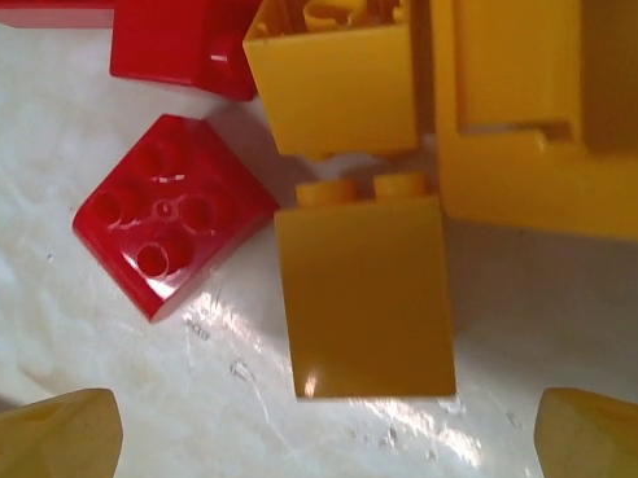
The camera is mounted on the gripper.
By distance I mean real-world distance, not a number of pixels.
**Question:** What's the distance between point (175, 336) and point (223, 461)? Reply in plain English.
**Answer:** The distance from point (175, 336) to point (223, 461) is 39 mm.

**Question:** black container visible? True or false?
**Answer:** false

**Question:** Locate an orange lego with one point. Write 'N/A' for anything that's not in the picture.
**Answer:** (365, 295)

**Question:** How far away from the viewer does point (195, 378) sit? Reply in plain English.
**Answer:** Point (195, 378) sits 145 mm from the camera.

